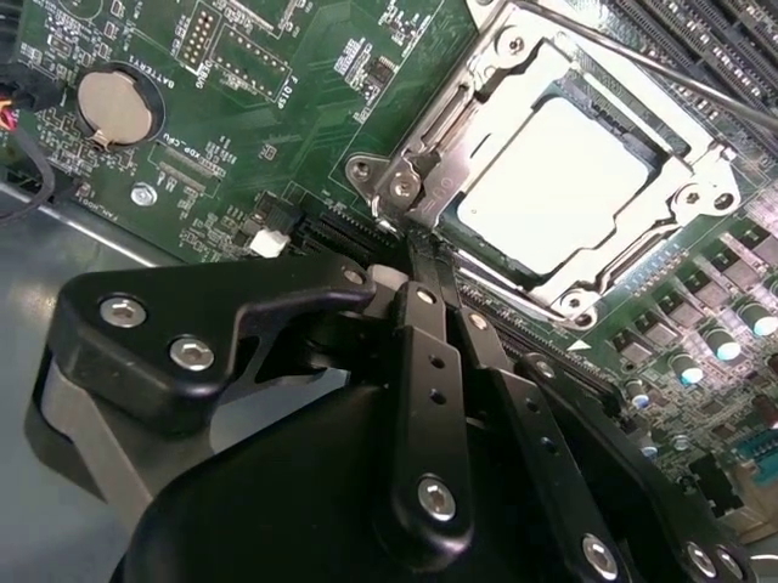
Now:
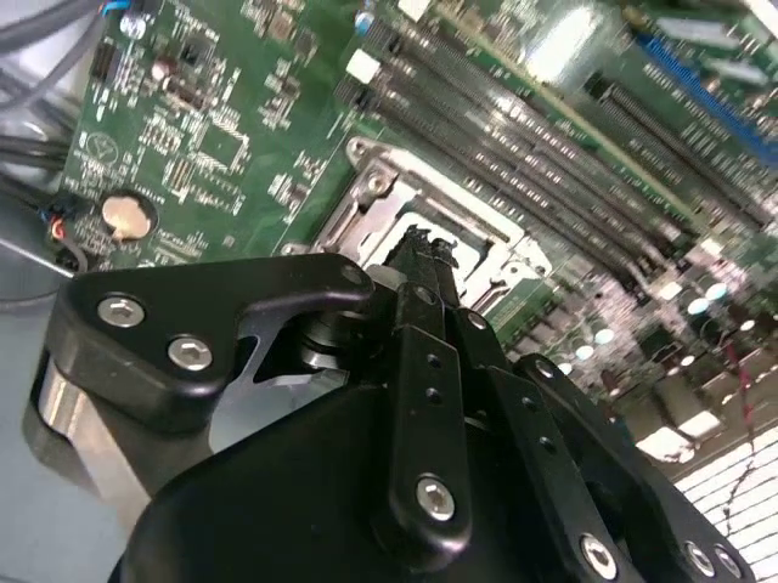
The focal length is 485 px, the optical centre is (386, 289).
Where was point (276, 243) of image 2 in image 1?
[339, 156]
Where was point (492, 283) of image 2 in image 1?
[655, 220]
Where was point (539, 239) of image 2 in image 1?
[731, 153]
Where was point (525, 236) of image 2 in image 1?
[713, 147]
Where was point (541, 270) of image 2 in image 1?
[725, 201]
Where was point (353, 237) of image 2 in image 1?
[462, 141]
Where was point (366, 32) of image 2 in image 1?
out of view
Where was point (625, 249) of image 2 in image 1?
out of view
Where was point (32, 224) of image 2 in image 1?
out of view
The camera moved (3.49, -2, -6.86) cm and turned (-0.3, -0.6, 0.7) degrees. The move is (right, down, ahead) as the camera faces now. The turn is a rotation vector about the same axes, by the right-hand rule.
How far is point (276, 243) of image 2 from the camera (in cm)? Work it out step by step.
Same point in image 1: (339, 156)
Lens distortion: small
Corrected for the turn = (339, 156) rotated by (0.3, 0.6, -0.7) degrees = (342, 154)
Disparity in y = 154 - 243 = -89 px
Pixels from centre = 154 - 289 = -135 px
Depth = (focal length * move down - pixels from centre * move ahead) / disparity = (485 * (-2) - (-135) * (-6.86)) / (-89) = (-970 - 926.1) / (-89) = -1896.1 / (-89) = 21.3 cm
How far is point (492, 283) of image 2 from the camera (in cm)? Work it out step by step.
Same point in image 1: (655, 220)
Lens distortion: small
Corrected for the turn = (655, 220) rotated by (0.3, 0.6, -0.7) degrees = (661, 214)
Disparity in x = 661 - 492 = 169 px
Pixels from centre = 661 - 386 = 275 px
Depth = (focal length * move right - pixels from centre * move ahead) / disparity = (485 * 3.49 - 275 * (-6.86)) / 169 = (1692.65 - (-1886.5)) / 169 = 3579.15 / 169 = 21.2 cm
